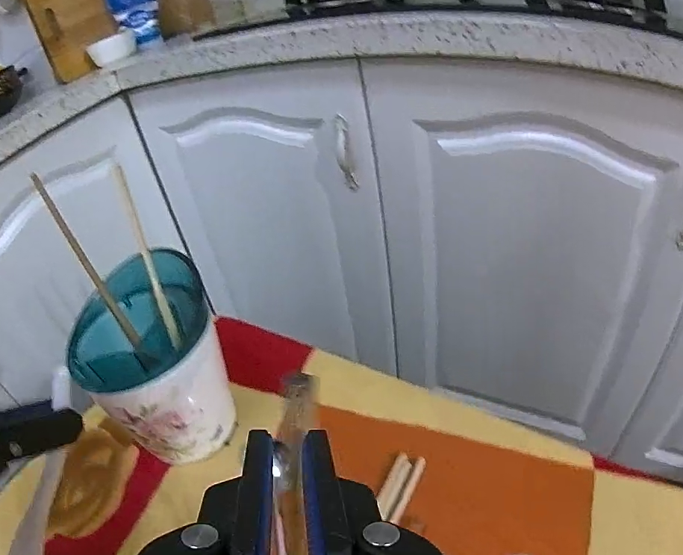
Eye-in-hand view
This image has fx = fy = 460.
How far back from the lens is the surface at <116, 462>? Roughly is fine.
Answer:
36cm
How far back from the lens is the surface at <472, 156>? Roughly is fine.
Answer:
53cm
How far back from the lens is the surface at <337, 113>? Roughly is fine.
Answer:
58cm
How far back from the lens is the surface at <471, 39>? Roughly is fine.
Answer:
42cm
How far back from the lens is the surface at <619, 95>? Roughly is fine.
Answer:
39cm
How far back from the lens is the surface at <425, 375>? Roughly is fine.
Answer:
83cm
